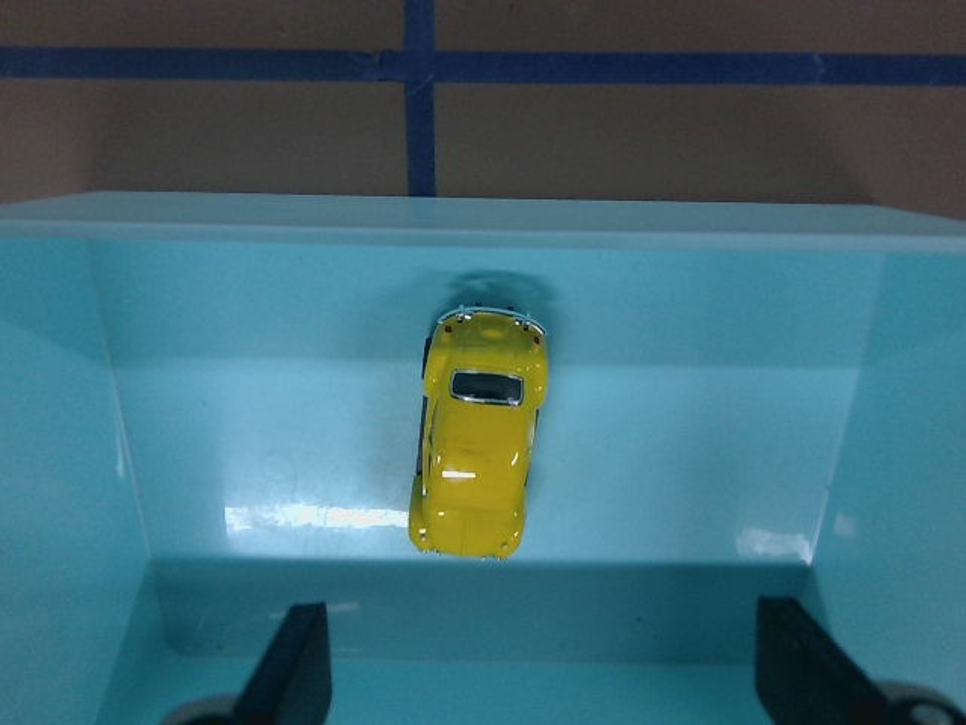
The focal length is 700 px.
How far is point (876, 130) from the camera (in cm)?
24.6
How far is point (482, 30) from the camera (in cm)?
23.5
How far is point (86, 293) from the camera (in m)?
0.262
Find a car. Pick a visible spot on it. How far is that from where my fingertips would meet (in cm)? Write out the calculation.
Where the fingertips would meet: pixel (539, 620), depth ≈ 16.0 cm
Car: pixel (485, 355), depth ≈ 25.0 cm
Forward = object depth - fingertip depth = 25.0 - 16.0 = 9.0 cm
Right of the fingertips ≈ -1.3 cm
Down from the fingertips ≈ -6.1 cm
Total distance = √(forward² + right² + down²) = √(9.0² + (-1.3)² + (-6.1)²) = 10.9 cm
